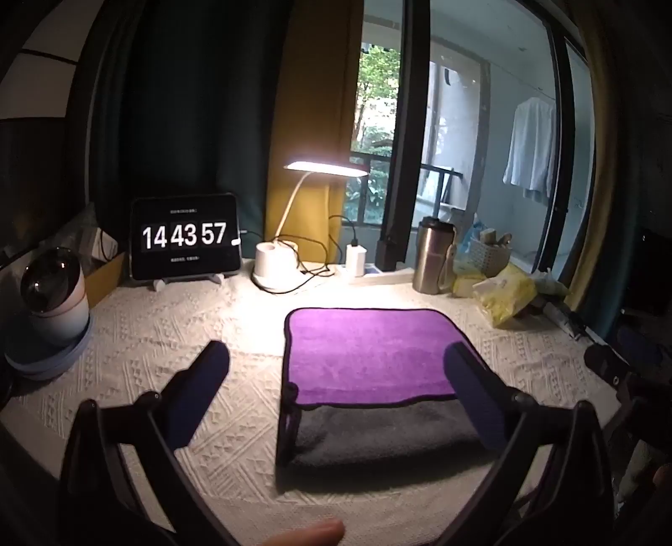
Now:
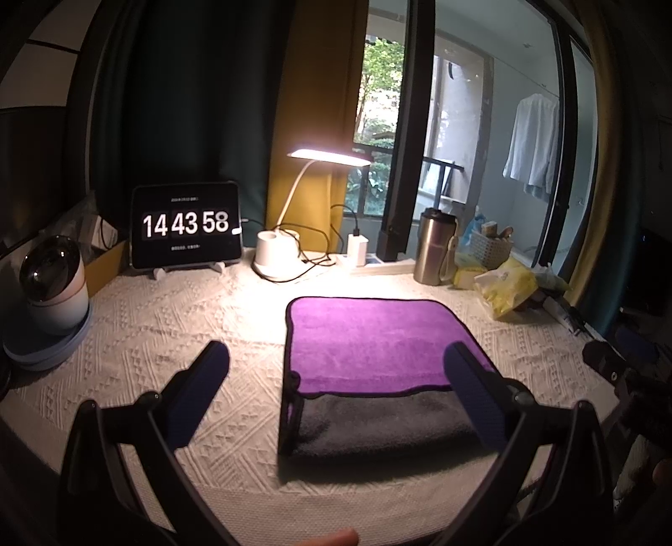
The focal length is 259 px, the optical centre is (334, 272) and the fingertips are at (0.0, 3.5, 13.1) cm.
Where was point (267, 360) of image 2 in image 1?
[265, 372]
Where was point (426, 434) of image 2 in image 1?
[423, 443]
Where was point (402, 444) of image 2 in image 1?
[399, 454]
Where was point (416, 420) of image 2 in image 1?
[413, 430]
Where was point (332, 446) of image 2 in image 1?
[328, 456]
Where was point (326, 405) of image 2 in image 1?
[322, 416]
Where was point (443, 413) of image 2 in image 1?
[440, 423]
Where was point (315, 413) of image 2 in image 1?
[312, 424]
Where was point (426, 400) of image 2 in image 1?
[423, 409]
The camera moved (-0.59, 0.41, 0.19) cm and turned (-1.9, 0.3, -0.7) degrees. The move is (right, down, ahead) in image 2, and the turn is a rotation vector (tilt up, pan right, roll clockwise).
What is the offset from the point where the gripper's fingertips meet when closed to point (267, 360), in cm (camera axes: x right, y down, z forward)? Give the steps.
Match in image 1: (265, 372)
Lens distortion: small
Corrected for the turn = (265, 372) rotated by (1.9, -0.3, 0.7) degrees = (263, 362)
Disparity in x = 263 − 267 = -4 px, too small to triangulate
Depth by eye ≈ 30.5 cm
Right of the camera ≈ -8.4 cm
Down from the camera ≈ 11.1 cm
From the fingertips = (right, down, depth) − fingertips = (-8.4, 11.1, 30.5) − (0.0, 3.5, 13.1) = (-8.4, 7.6, 17.4) cm
Between the fingers? no
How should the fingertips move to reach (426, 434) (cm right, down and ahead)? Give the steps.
Match in image 1: (423, 443)
Lens distortion: too large to triangulate
Depth by eye ≈ 20.1 cm
Right of the camera ≈ 8.8 cm
Down from the camera ≈ 15.5 cm
From the fingertips = (right, down, depth) − fingertips = (8.8, 15.5, 20.1) − (0.0, 3.5, 13.1) = (8.8, 12.0, 7.0) cm
Between the fingers? no
